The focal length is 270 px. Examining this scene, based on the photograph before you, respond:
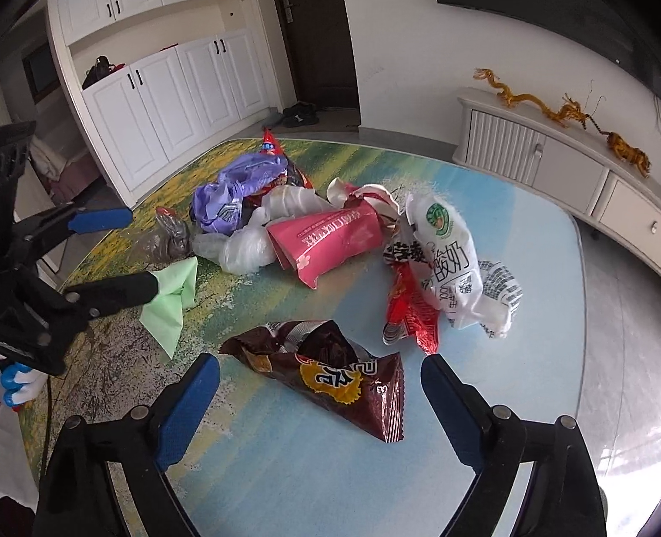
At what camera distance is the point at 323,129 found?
166.2cm

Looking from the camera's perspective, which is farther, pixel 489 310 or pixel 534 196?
pixel 534 196

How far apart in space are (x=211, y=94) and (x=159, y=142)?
550 millimetres

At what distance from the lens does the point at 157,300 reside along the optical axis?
0.525 feet

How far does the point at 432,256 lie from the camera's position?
0.148 meters

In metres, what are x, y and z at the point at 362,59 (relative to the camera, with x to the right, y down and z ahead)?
(0.177, -1.083, 1.070)

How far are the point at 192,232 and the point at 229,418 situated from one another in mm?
207

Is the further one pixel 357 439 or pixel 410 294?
pixel 410 294

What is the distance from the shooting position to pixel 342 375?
115 millimetres

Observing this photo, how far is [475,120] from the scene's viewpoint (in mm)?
760

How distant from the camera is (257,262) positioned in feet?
0.628

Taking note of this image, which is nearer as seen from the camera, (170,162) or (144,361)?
(144,361)

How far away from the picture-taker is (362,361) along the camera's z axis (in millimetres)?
131

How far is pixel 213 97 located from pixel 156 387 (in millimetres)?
2171

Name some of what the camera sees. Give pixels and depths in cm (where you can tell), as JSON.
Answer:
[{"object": "red wrapper", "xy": [412, 316], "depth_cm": 14.2}, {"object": "brown snack bag", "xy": [333, 372], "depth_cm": 11.6}, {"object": "dark door", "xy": [320, 46]}, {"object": "pink paper carton", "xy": [325, 242], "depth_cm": 17.7}, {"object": "white yoghurt pouch", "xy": [451, 259], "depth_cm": 13.5}, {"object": "landscape-print table", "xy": [521, 372], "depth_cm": 12.6}]

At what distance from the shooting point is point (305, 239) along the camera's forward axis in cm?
17.5

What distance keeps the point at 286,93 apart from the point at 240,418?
2531 mm

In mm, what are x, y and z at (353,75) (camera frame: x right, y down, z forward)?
(198, -1522, 1699)
